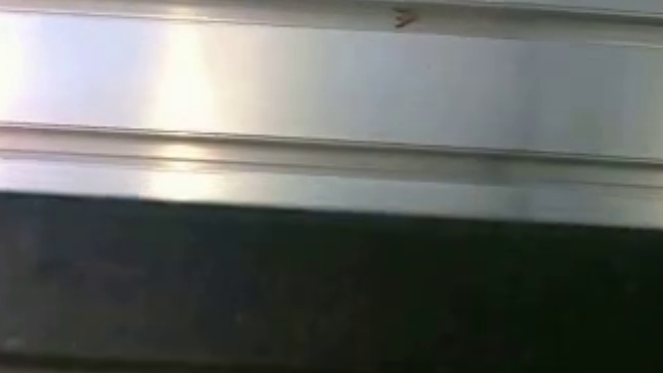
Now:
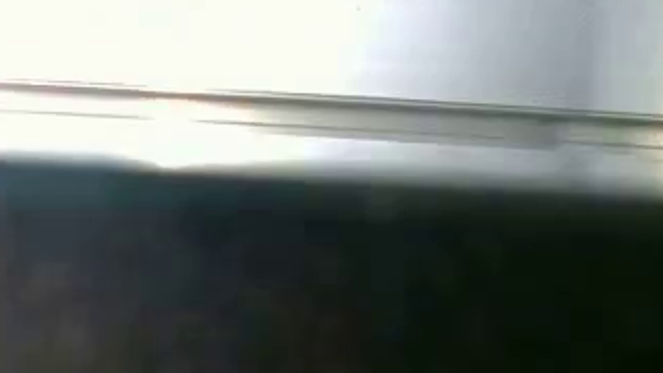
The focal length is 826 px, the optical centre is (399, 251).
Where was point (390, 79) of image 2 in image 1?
[444, 130]
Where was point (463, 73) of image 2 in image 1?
[508, 124]
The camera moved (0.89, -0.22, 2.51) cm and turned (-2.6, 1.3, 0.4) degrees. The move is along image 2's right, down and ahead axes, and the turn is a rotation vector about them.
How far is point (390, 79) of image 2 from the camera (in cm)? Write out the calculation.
Same point in image 1: (444, 130)
Lens distortion: small
Without the rotation = (444, 130) rotated by (2.6, -1.3, -0.4) degrees = (425, 91)
Parallax in x = 425 - 390 = 35 px
Pixels from centre = 425 - 399 = 26 px
Depth = (focal length · move right - pixels from centre · move ahead) / parallax = (826 · 0.89 - 26 · 2.51) / 35 = (735.14 - 65.26) / 35 = 669.88 / 35 = 19.1 cm
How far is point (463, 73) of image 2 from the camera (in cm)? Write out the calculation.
Same point in image 1: (508, 124)
Lens distortion: small
Without the rotation = (508, 124) rotated by (2.6, -1.3, -0.4) degrees = (489, 85)
Parallax in x = 489 - 463 = 26 px
Pixels from centre = 489 - 399 = 90 px
Depth = (focal length · move right - pixels from centre · move ahead) / parallax = (826 · 0.89 - 90 · 2.51) / 26 = (735.14 - 225.9) / 26 = 509.24 / 26 = 19.6 cm
